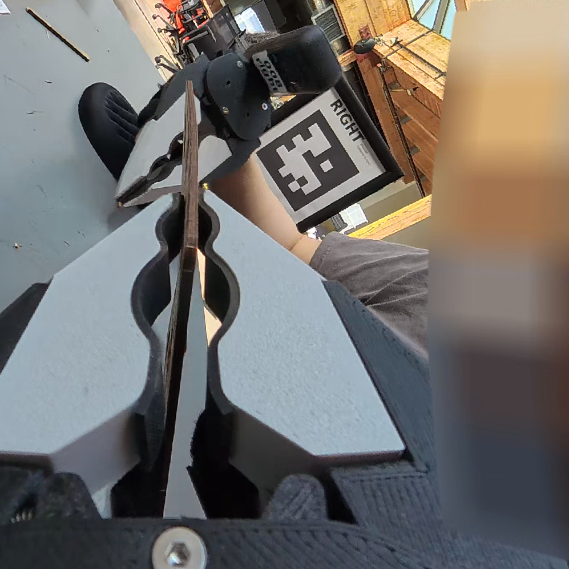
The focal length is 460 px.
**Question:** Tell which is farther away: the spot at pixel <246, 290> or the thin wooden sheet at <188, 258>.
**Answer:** The thin wooden sheet at <188, 258>

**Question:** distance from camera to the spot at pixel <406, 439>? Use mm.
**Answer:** 74 millimeters

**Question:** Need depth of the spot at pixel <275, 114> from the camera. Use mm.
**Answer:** 913 millimeters

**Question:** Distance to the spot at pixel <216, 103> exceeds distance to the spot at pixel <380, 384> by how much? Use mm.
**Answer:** 267 millimeters

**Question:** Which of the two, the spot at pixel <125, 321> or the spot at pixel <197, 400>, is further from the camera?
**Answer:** The spot at pixel <197, 400>

